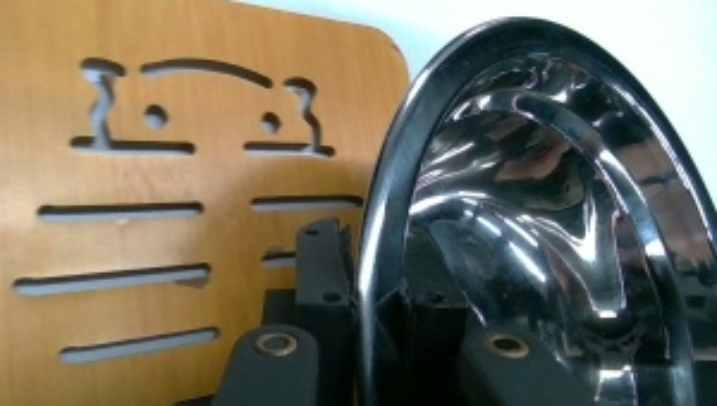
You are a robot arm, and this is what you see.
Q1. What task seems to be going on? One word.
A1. Grasping

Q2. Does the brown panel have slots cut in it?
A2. Yes, it has several slots cut through it.

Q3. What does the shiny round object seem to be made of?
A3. Polished metal

Q4. What is the distance between the camera and the bowl at [572, 271], in inches?
A4. 6.8 inches

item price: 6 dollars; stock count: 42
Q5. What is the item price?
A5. The item price is 6 dollars.

